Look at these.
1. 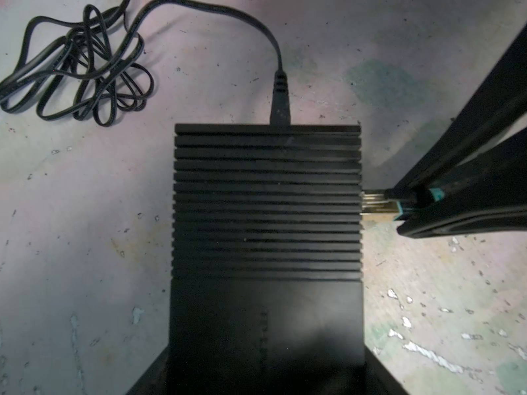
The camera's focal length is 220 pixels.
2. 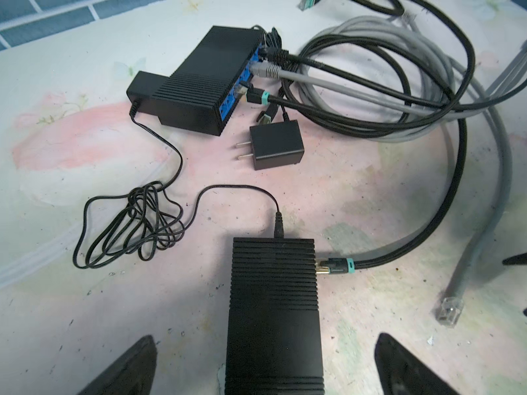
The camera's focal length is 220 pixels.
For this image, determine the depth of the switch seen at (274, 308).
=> It's about 156 mm away.
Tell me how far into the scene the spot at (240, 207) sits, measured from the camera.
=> It's 219 mm away.
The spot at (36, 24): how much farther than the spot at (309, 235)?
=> That's about 129 mm.
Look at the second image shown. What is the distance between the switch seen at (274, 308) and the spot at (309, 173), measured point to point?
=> Approximately 134 mm.
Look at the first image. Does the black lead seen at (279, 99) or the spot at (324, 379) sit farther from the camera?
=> The black lead seen at (279, 99), I'd say.
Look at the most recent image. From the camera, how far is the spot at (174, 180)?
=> Depth: 230 mm.
